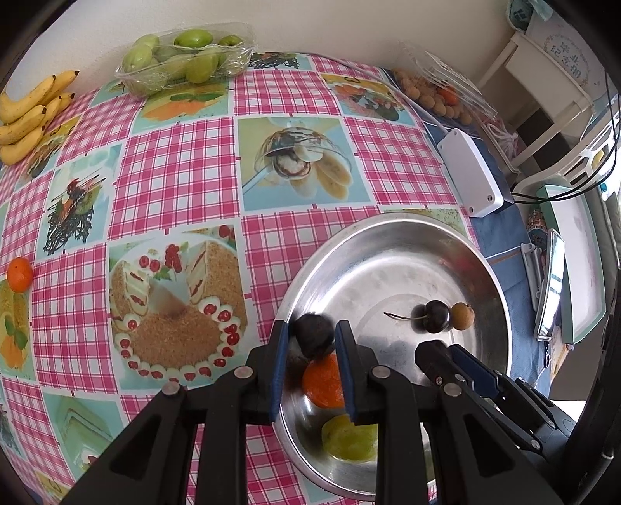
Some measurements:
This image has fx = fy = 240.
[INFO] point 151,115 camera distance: 18.8 centimeters
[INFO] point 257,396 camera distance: 7.0 centimeters
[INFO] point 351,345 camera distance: 9.8 centimeters
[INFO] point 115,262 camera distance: 14.6 centimeters
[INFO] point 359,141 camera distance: 23.3 centimeters
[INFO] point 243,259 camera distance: 17.1 centimeters
